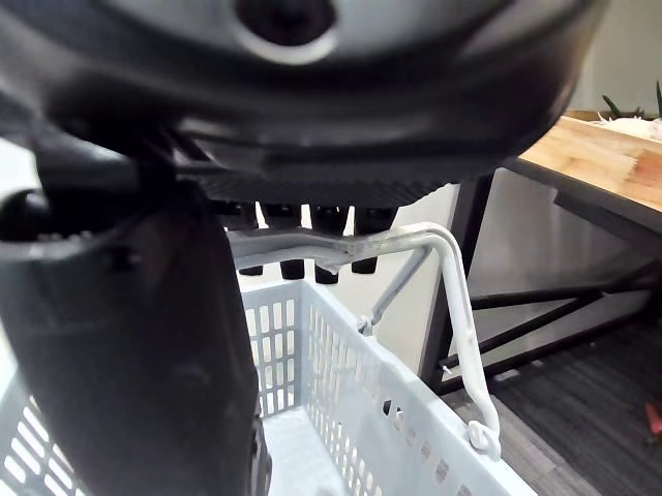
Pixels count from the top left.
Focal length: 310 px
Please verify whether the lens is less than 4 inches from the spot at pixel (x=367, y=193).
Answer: Yes.
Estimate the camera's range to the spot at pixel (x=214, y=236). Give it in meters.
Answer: 0.062
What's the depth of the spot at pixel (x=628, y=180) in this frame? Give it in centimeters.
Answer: 42.8
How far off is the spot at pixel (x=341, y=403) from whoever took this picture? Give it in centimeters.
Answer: 32.3
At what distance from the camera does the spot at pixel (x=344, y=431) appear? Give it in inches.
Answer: 12.7
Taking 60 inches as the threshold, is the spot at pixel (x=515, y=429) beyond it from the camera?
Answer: No.
